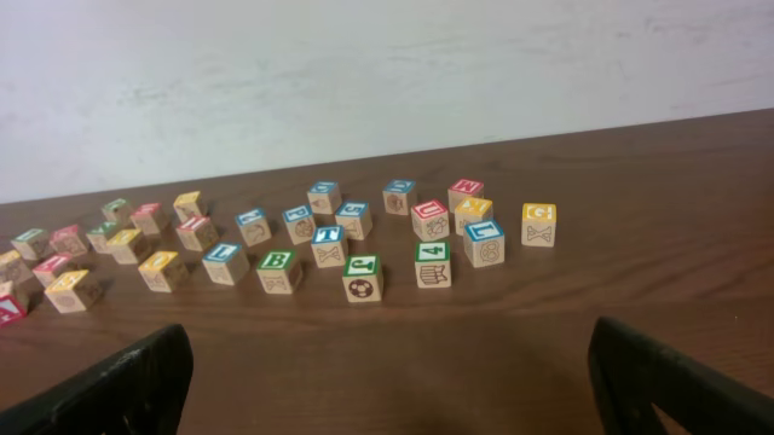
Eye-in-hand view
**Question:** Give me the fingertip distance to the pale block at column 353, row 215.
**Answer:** 0.326 metres

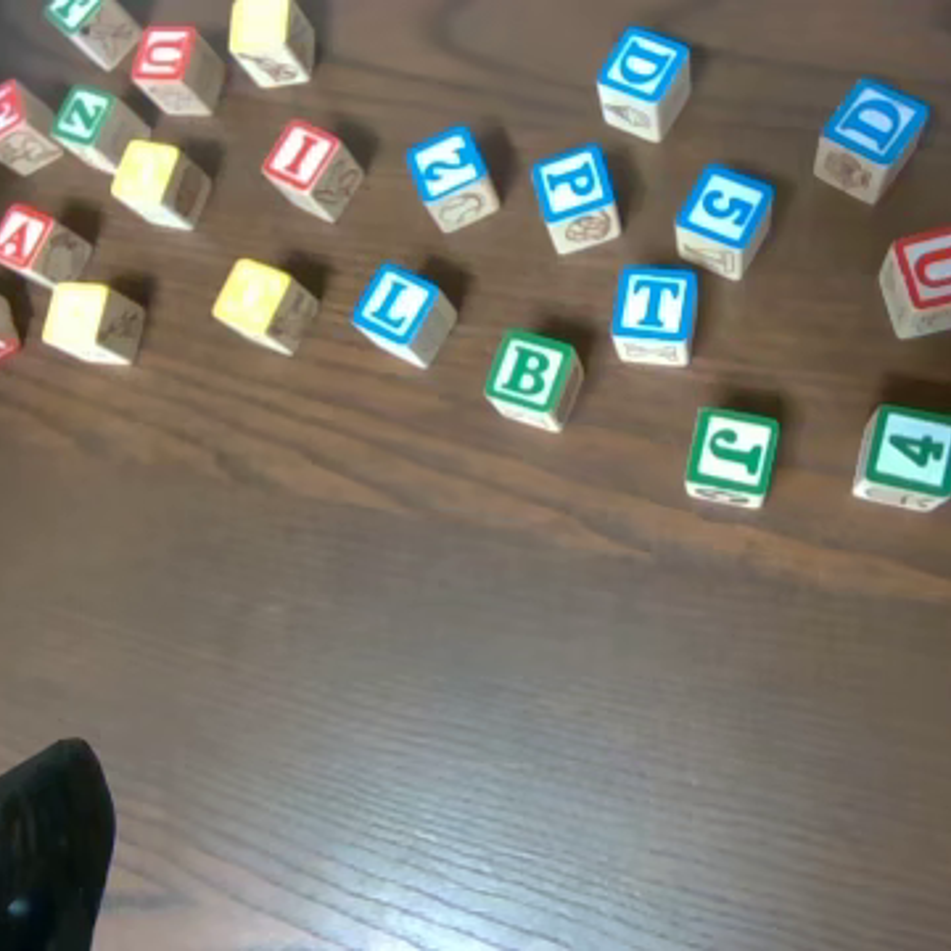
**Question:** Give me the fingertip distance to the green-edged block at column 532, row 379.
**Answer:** 0.258 metres

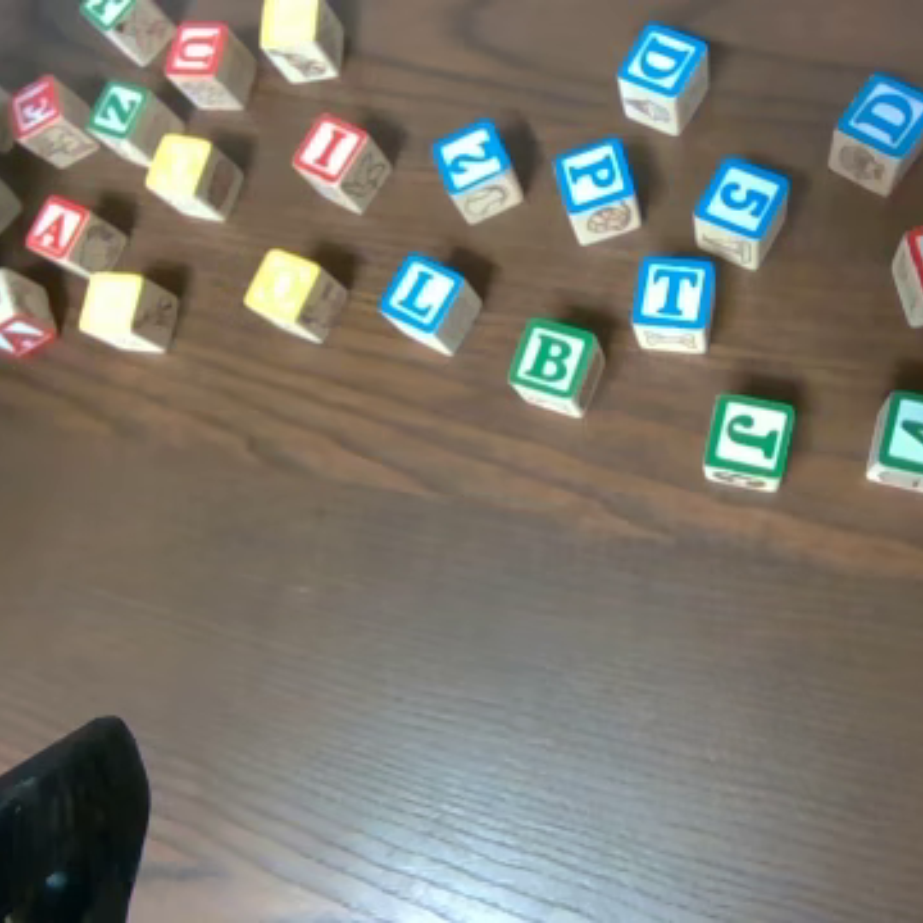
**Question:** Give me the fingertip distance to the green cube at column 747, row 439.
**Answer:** 0.242 metres

